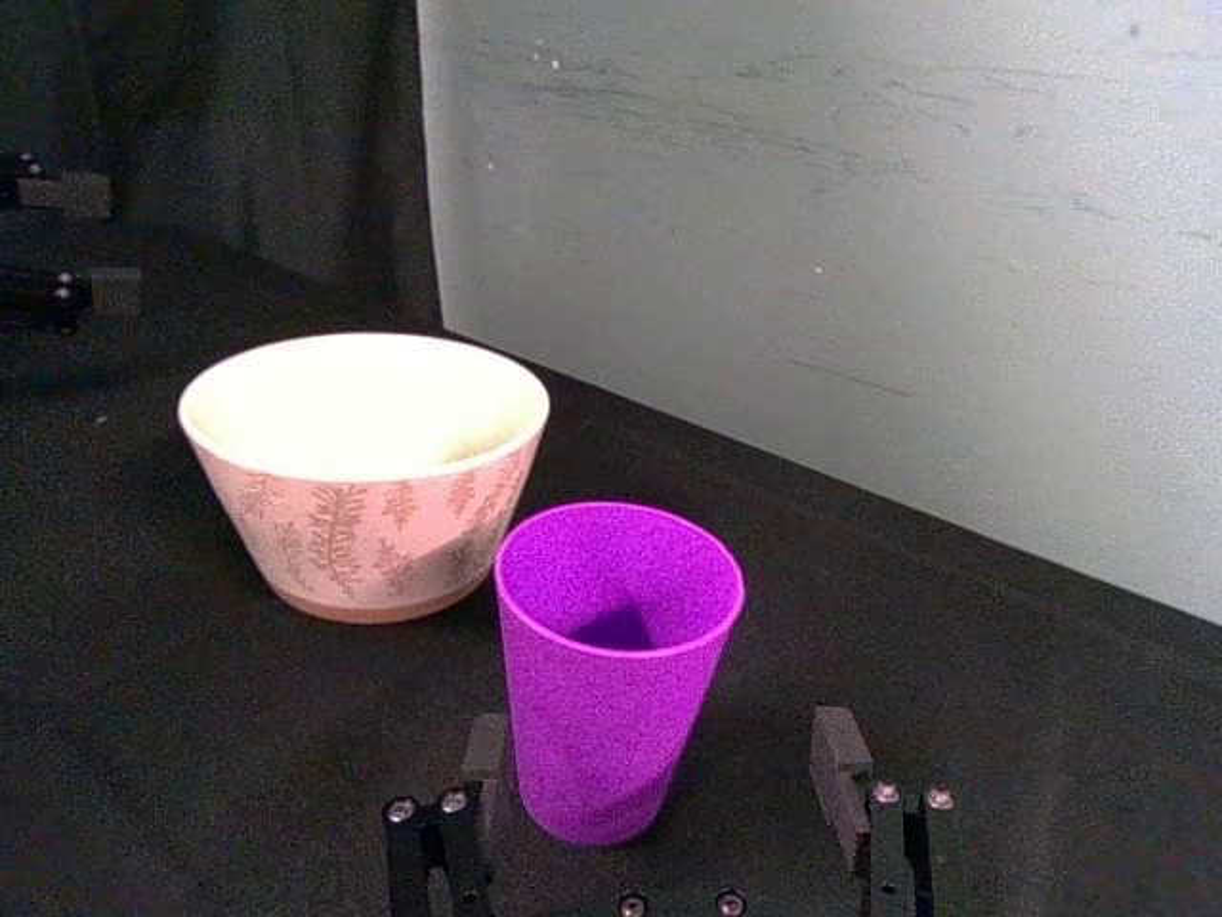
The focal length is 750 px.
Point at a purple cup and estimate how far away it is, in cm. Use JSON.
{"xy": [621, 597], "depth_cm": 23.5}
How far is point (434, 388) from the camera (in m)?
0.35
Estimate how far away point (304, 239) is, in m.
0.88
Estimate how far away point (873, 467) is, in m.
0.74
